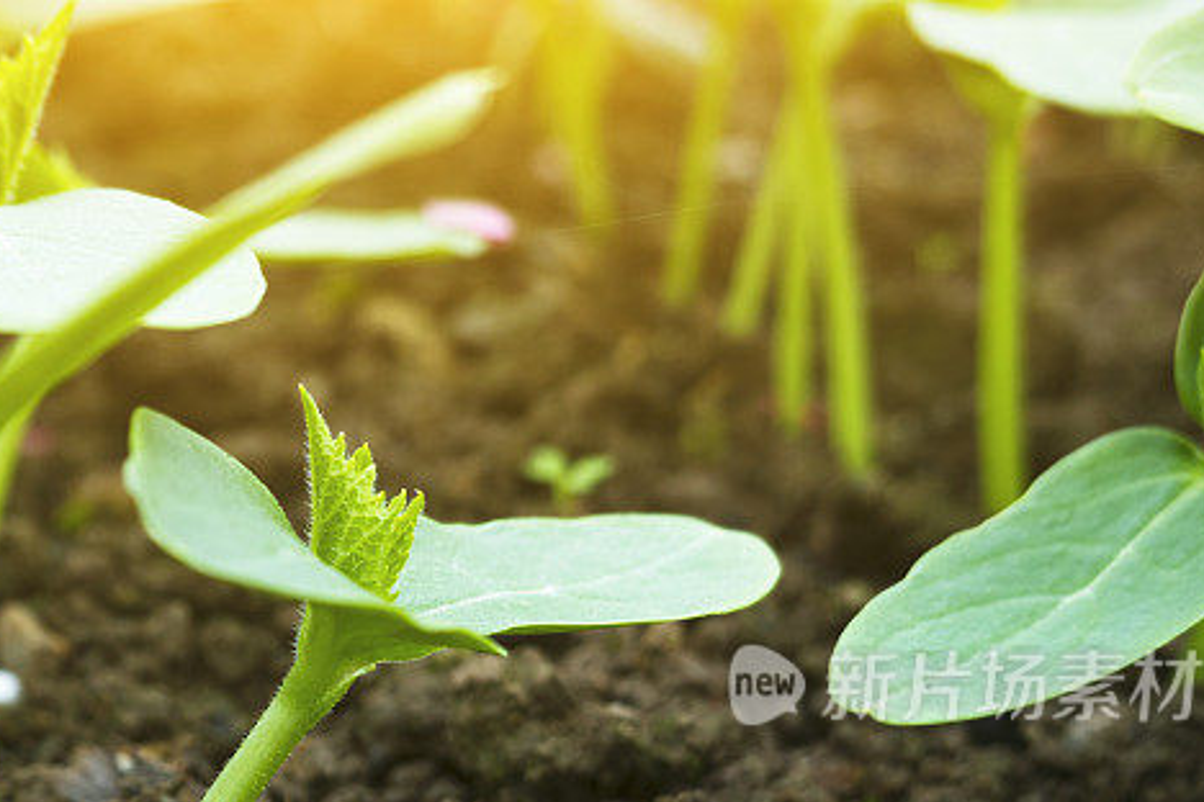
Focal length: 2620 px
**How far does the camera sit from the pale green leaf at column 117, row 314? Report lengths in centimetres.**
18.9

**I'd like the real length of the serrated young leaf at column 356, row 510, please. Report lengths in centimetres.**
1.9

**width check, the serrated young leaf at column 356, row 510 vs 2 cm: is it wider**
No

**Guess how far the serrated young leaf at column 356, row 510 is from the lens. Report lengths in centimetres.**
21.4

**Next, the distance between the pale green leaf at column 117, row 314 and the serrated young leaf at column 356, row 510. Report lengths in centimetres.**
3.3

